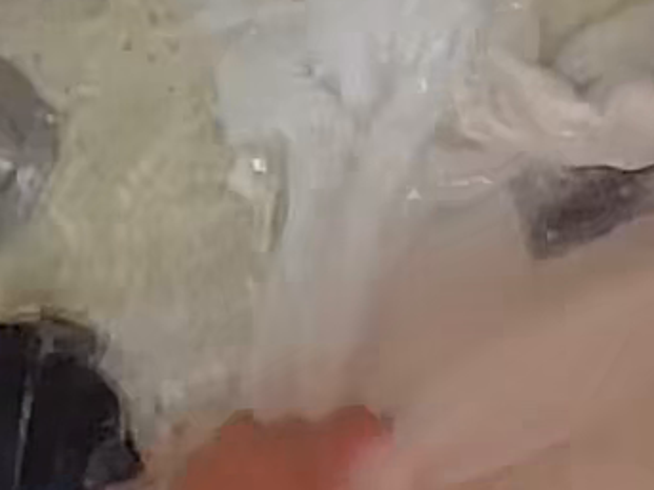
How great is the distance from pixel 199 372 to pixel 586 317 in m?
0.20

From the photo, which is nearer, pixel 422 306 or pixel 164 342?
pixel 422 306

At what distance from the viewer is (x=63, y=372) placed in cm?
60.8

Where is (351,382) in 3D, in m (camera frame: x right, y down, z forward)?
(0.012, 0.063, 0.552)

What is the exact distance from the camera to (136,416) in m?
0.61

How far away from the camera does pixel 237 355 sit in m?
0.60

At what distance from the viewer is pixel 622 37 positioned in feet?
1.76

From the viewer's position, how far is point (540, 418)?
0.53 meters

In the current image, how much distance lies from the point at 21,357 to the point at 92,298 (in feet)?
0.17

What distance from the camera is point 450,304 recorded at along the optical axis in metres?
0.55

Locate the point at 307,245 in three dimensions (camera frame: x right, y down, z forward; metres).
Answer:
(-0.009, 0.000, 0.587)

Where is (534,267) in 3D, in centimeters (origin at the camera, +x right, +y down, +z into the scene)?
(9.7, 1.1, 54.7)

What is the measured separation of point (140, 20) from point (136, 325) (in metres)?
0.16

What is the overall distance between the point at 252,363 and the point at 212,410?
0.101 feet

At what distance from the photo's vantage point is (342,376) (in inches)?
21.88

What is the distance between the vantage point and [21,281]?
65.6 cm

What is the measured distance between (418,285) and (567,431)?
9.5cm

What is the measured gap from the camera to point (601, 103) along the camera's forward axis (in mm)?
541

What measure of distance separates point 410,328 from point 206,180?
0.474 feet
